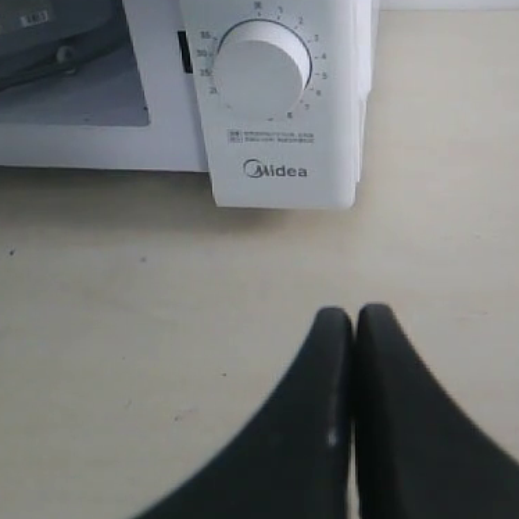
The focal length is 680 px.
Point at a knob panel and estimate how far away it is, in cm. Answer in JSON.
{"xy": [262, 71], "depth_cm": 31.9}
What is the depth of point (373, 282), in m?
0.366
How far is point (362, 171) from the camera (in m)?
0.447
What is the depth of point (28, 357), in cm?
33.0
